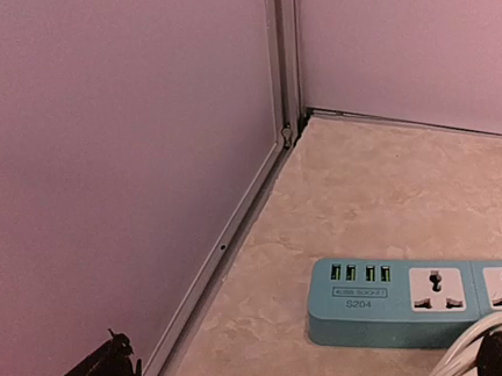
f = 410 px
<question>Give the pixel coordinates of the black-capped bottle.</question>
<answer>I don't see any black-capped bottle in this image.</answer>
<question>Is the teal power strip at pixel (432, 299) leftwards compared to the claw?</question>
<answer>nope</answer>
